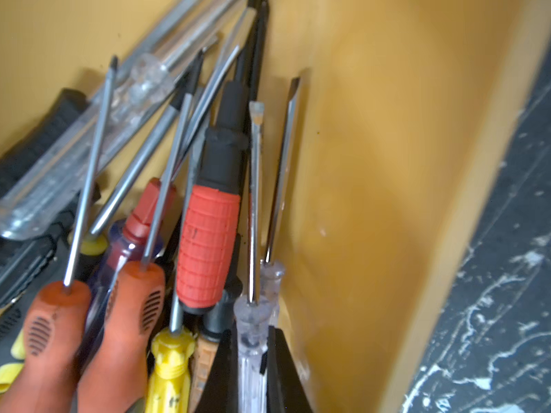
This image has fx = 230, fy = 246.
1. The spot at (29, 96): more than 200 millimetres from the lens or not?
No
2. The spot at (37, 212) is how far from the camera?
About 71 millimetres
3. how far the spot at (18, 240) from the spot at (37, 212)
About 11 millimetres
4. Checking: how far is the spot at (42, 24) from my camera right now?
About 73 millimetres
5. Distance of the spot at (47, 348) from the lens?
About 70 millimetres
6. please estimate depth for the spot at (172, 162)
About 79 millimetres
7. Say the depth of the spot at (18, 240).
About 71 millimetres
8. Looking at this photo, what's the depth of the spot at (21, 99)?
About 76 millimetres
